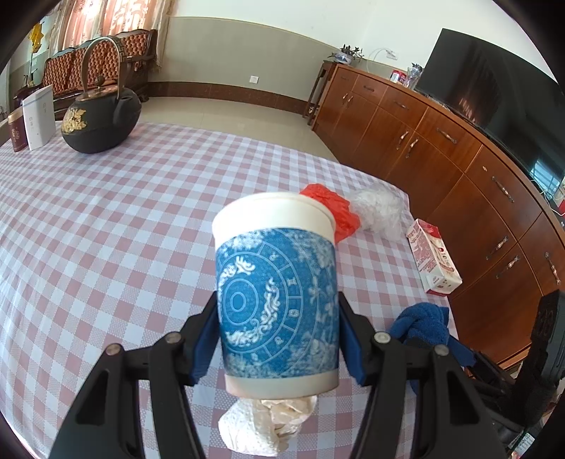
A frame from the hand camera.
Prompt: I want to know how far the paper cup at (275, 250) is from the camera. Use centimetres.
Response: 8.3 cm.

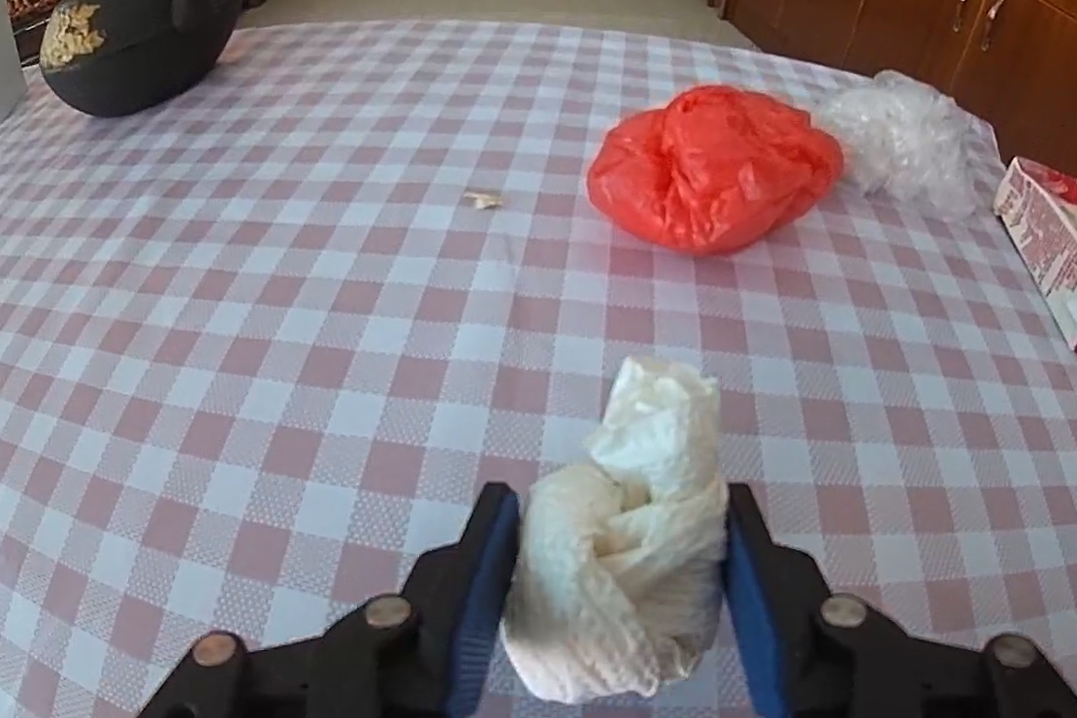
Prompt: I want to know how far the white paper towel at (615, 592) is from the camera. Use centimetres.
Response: 8.9 cm.

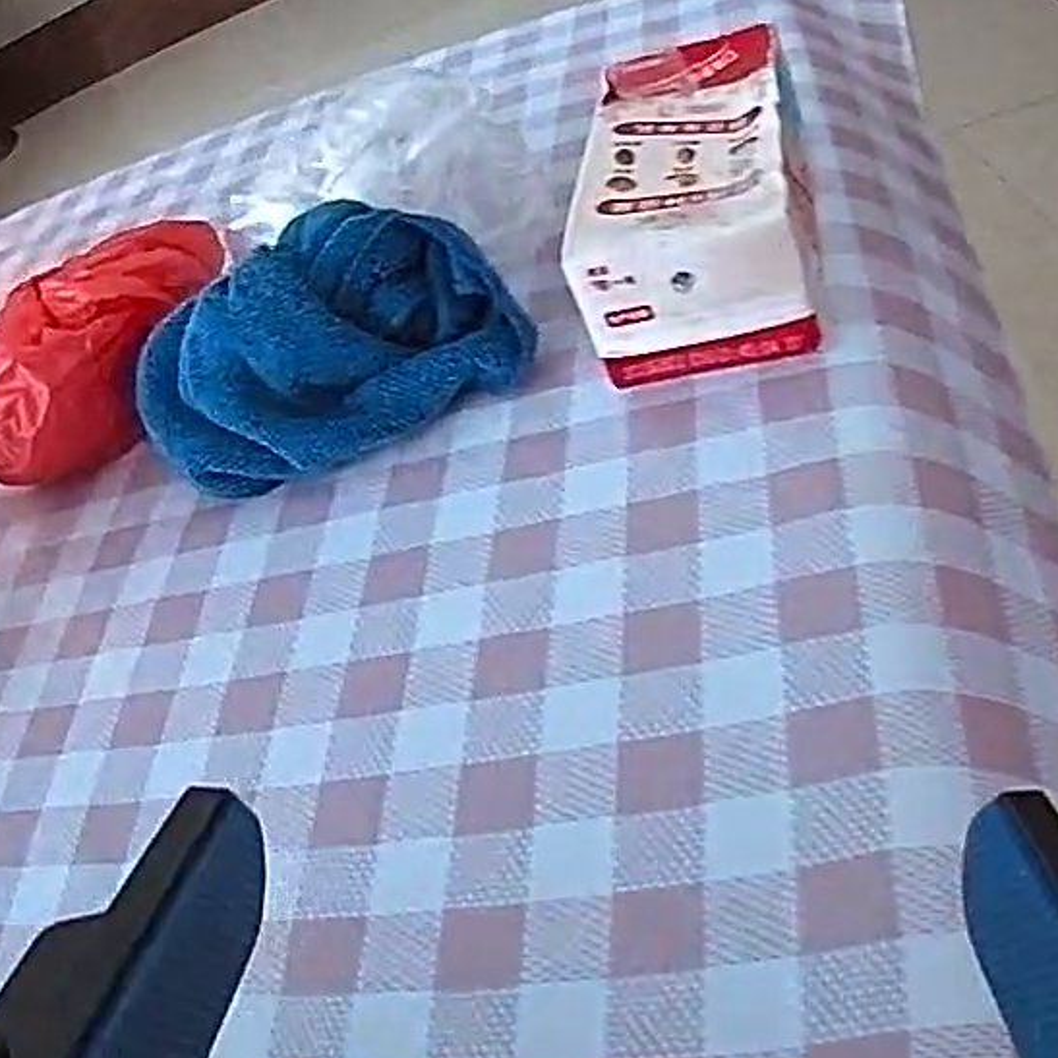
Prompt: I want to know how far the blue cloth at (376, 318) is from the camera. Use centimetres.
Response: 27.8 cm.

